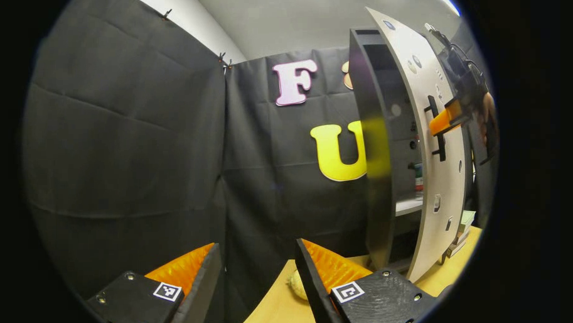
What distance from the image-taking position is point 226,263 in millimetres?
872

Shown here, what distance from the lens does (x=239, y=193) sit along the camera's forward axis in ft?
2.977

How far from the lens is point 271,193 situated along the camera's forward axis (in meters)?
0.862

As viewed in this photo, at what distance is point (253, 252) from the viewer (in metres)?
0.850

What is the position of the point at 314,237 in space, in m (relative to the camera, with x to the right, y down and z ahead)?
(0.126, 0.363, 0.791)

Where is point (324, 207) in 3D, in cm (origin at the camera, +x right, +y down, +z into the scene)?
(16.1, 21.6, 79.8)

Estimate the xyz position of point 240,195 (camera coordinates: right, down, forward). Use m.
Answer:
(-0.209, 0.180, 0.904)

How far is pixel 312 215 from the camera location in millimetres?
805

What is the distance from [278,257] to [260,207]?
28.8 centimetres

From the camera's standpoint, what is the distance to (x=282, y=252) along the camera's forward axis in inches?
32.22

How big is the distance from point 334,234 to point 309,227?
116 millimetres

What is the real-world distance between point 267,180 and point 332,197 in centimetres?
29.2

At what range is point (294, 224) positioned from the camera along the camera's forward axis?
818 mm

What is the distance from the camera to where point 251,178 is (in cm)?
89.8

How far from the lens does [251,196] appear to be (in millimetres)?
887
